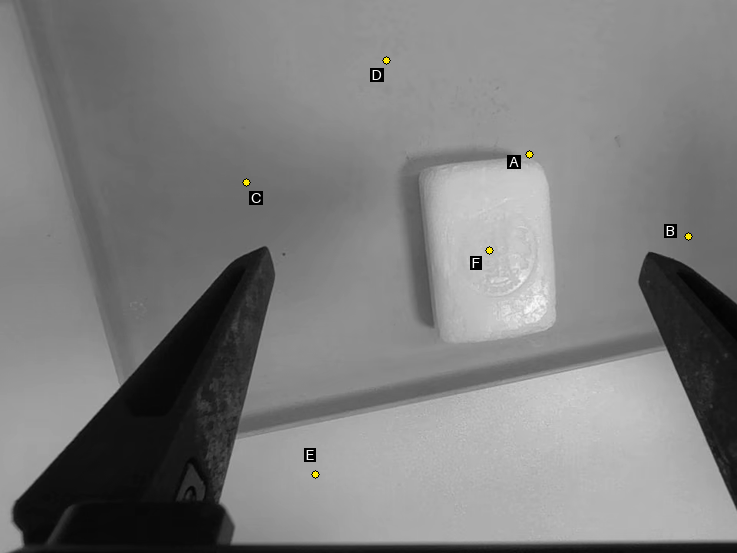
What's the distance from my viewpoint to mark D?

around 247 mm

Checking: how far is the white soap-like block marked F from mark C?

around 125 mm

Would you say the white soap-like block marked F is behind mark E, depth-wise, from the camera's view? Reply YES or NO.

NO

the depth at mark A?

around 252 mm

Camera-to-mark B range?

around 257 mm

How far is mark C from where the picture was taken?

around 253 mm

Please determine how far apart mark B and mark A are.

around 102 mm

